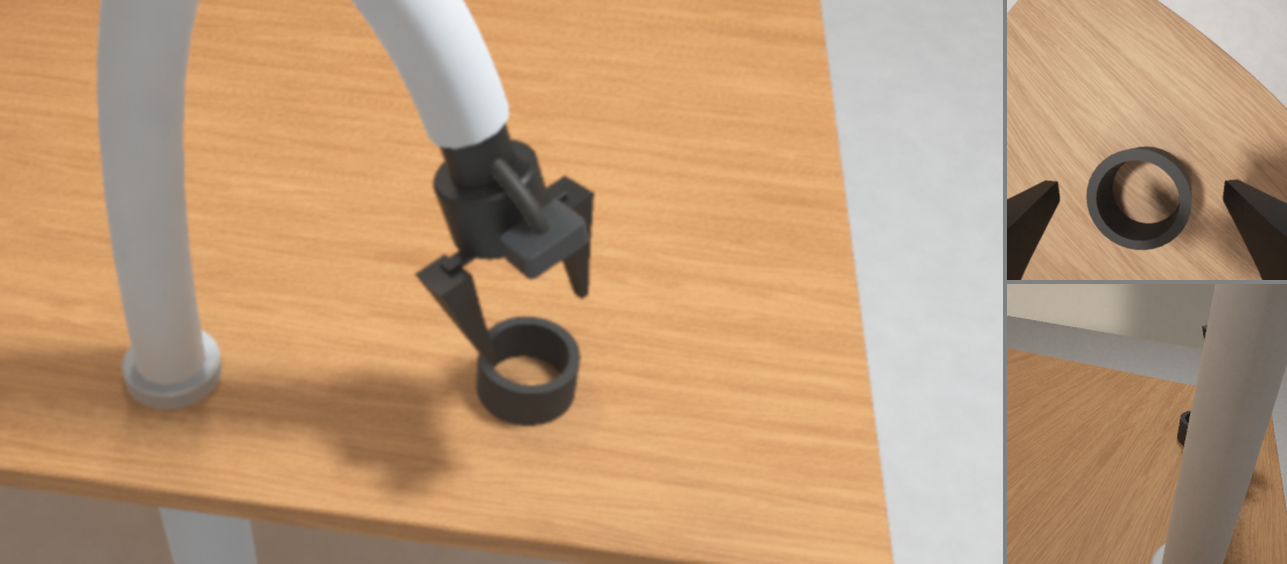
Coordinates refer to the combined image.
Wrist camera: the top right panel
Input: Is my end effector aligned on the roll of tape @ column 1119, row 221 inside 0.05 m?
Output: No.
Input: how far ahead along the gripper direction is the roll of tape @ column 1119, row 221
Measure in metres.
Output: Roughly 0.088 m.
